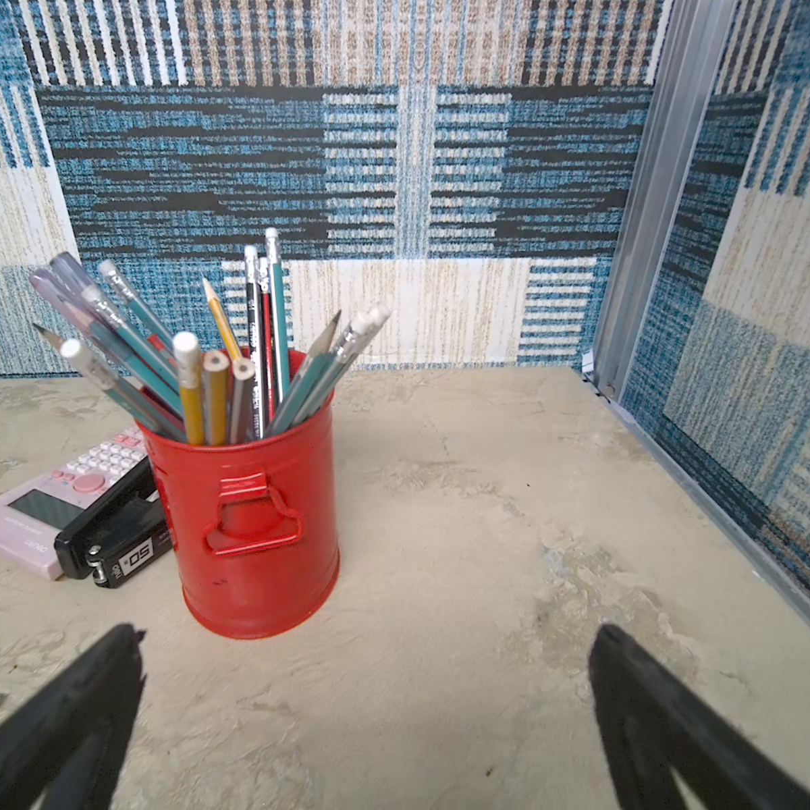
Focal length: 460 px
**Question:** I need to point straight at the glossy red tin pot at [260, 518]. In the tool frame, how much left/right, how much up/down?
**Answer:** Left by 4 cm, down by 5 cm

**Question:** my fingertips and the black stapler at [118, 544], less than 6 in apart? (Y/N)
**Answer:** N

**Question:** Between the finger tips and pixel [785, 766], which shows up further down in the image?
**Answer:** Pixel [785, 766]

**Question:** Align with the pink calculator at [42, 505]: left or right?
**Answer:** Left

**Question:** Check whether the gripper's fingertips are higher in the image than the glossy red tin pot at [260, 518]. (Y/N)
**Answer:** N

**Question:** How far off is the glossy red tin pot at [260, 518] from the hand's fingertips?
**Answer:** 12 cm

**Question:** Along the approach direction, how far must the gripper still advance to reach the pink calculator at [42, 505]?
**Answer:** 17 cm

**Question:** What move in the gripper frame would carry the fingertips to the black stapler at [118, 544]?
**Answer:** Left by 14 cm, down by 10 cm, forward by 13 cm

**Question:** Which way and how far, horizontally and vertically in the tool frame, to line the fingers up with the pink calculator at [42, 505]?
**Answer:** Left by 21 cm, down by 10 cm

